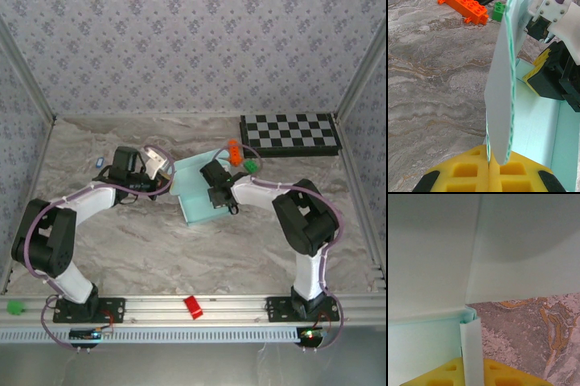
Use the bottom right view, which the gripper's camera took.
Operator: What horizontal-and-vertical displacement aligns the gripper with the corner strip at (472, 364) in meters? Reply in plain English.
Robot: To point right at the corner strip at (472, 364), I need to shift 0.002 m left and 0.023 m up.
